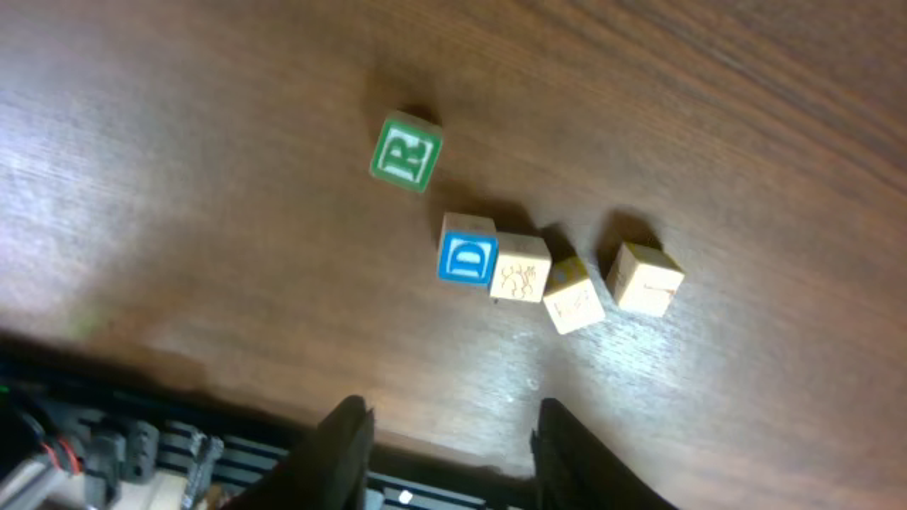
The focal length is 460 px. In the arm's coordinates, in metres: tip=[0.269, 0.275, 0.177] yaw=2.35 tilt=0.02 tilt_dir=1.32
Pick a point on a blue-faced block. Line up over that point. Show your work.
Blue-faced block: at (468, 254)
Going straight down, the gripper lands at: (447, 172)
Offset right in the image: about 0.011 m
Offset up in the image: about -0.037 m
Image right, in the arm's axes = (cos(yaw), sin(yaw)) = (cos(2.35), sin(2.35)) = (-0.703, 0.711)
Image up, in the arm's axes = (-sin(yaw), cos(yaw)) = (-0.711, -0.703)
Move = offset right * image right + offset up * image up = 0.011 * (-0.703, 0.711) + (-0.037) * (-0.711, -0.703) = (0.019, 0.034) m
Target = tip + move = (0.269, 0.275) + (0.019, 0.034) = (0.288, 0.309) m
Length of the move = sqrt(0.019^2 + 0.034^2) = 0.039 m
Lined up to begin with (within 0.02 m)? 0.039 >= 0.02, so no
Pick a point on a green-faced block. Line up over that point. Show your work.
Green-faced block: at (407, 149)
Going straight down, the gripper lands at: (447, 172)
Offset right in the image: about -0.020 m
Offset up in the image: about 0.021 m
Image right, in the arm's axes = (cos(yaw), sin(yaw)) = (cos(2.35), sin(2.35)) = (-0.703, 0.711)
Image up, in the arm's axes = (-sin(yaw), cos(yaw)) = (-0.711, -0.703)
Move = offset right * image right + offset up * image up = -0.020 * (-0.703, 0.711) + 0.021 * (-0.711, -0.703) = (-0.001, -0.029) m
Target = tip + move = (0.269, 0.275) + (-0.001, -0.029) = (0.268, 0.246) m
Length of the move = sqrt((-0.001)^2 + (-0.029)^2) = 0.029 m
Lined up to begin with (within 0.02 m)? 0.029 >= 0.02, so no
